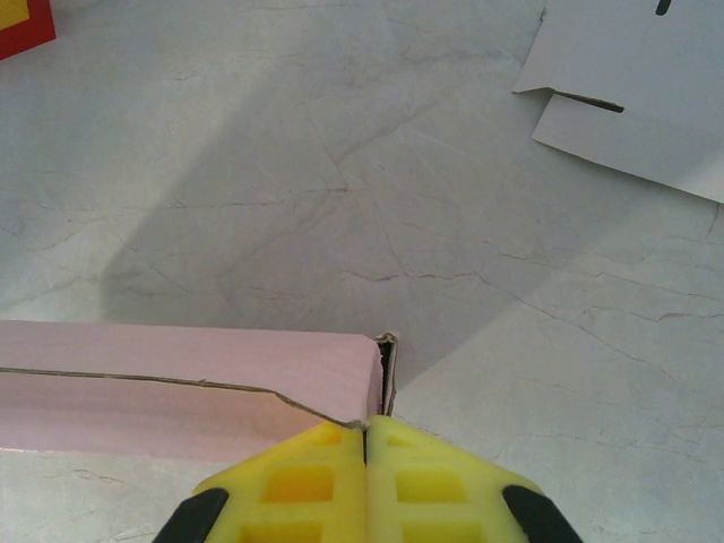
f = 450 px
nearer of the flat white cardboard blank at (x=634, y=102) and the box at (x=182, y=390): The box
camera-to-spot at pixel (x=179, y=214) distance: 26.0 centimetres
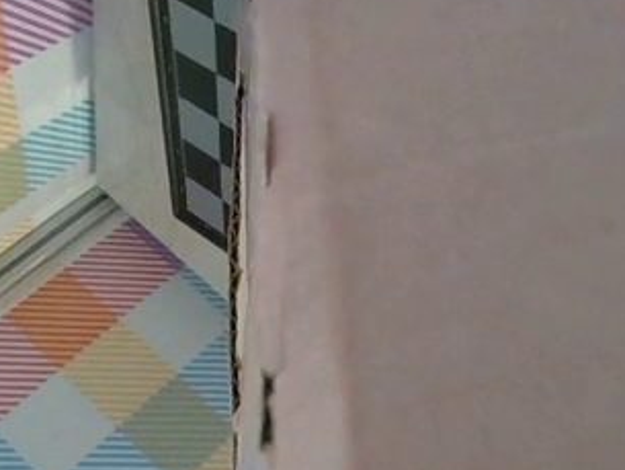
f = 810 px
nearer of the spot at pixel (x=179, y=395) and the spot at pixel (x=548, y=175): The spot at pixel (x=548, y=175)
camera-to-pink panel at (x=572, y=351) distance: 5.6 centimetres
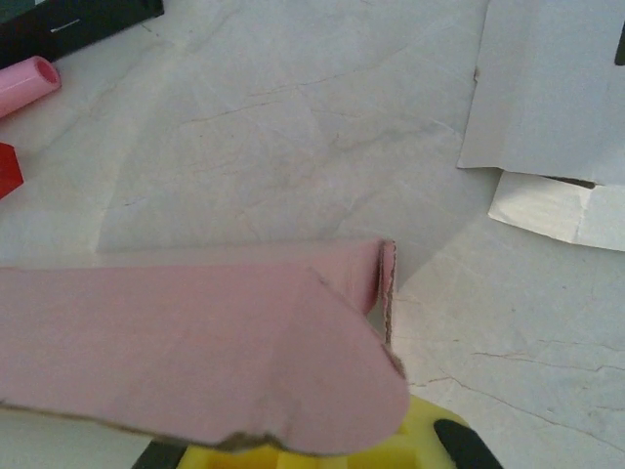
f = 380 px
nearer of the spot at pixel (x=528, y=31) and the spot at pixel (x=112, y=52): The spot at pixel (x=528, y=31)
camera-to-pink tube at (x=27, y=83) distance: 25.2 centimetres
